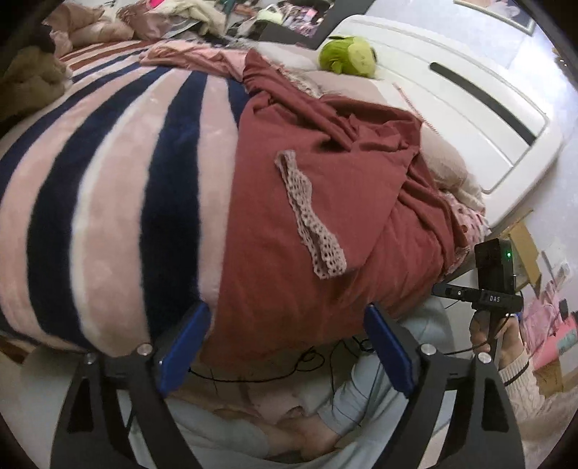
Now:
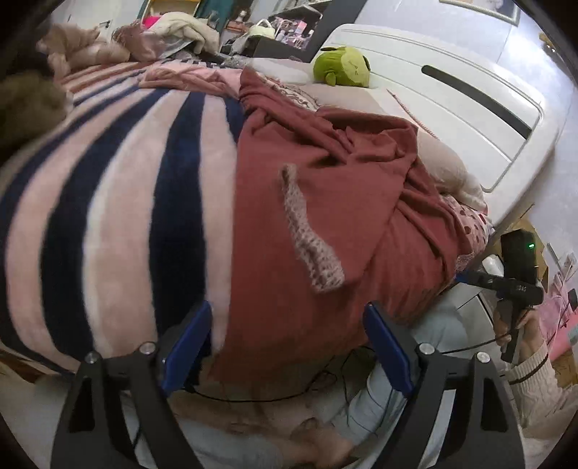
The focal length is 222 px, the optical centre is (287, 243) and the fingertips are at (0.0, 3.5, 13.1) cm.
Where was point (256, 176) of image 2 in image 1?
[257, 157]
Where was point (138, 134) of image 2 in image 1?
[137, 110]
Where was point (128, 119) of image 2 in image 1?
[127, 95]
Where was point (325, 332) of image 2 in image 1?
[322, 320]
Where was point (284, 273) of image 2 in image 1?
[284, 257]
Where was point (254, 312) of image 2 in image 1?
[250, 298]
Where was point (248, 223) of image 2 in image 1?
[247, 203]
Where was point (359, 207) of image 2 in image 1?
[362, 195]
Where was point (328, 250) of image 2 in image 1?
[331, 237]
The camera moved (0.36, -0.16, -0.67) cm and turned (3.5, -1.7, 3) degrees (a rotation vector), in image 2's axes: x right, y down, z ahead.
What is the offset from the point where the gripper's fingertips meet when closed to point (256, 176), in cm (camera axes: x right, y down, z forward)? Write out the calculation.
Match in image 1: (257, 157)
Lens distortion: small
With the camera's turn undone = (257, 157) rotated by (-3.5, 1.7, -3) degrees = (260, 174)
Disparity in x = 260 − 256 = 4 px, too small to triangulate
Depth ≈ 15.4 cm
Right of the camera ≈ -2.2 cm
Down from the camera ≈ -4.8 cm
Offset = (right, down, depth) − fingertips = (-2.2, -4.8, 15.4) − (0.0, 3.5, 13.1) = (-2.2, -8.3, 2.3) cm
Between the fingers? no
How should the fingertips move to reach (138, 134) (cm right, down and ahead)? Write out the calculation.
Match in image 1: (137, 110)
Lens distortion: too large to triangulate
Depth ≈ 15.7 cm
Right of the camera ≈ -14.1 cm
Down from the camera ≈ -10.5 cm
Offset = (right, down, depth) − fingertips = (-14.1, -10.5, 15.7) − (0.0, 3.5, 13.1) = (-14.1, -14.0, 2.6) cm
Between the fingers? no
